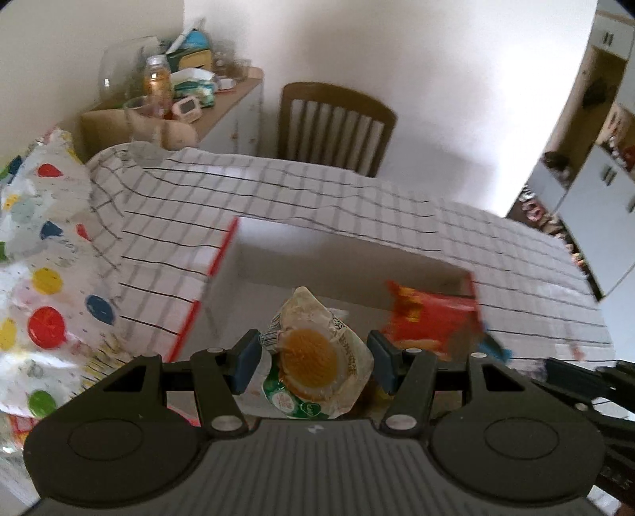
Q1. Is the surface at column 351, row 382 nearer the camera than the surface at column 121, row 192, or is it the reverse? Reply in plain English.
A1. Going with the surface at column 351, row 382.

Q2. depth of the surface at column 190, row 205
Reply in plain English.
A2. That's 46.7 cm.

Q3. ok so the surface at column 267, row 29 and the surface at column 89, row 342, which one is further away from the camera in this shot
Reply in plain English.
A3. My answer is the surface at column 267, row 29.

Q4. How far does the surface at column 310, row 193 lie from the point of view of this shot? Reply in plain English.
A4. The depth is 52.8 cm.

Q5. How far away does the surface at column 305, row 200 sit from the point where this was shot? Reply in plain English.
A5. About 51.2 cm.

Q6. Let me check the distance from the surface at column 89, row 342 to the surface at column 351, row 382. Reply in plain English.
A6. 26.0 cm

